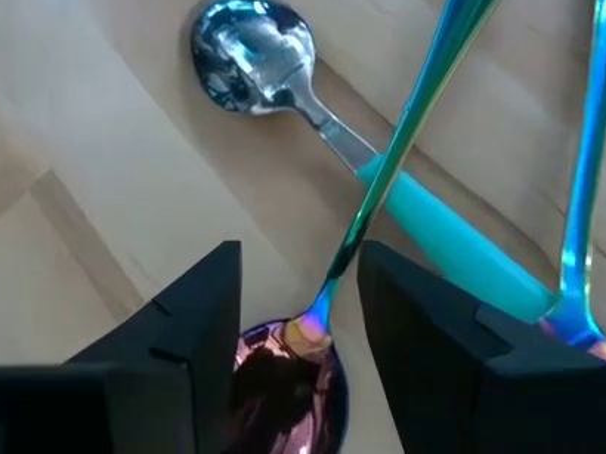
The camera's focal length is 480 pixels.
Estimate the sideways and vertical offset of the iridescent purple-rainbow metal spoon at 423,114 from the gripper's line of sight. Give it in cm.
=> Right by 3.8 cm, up by 2.4 cm
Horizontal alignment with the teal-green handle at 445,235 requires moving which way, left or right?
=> Right
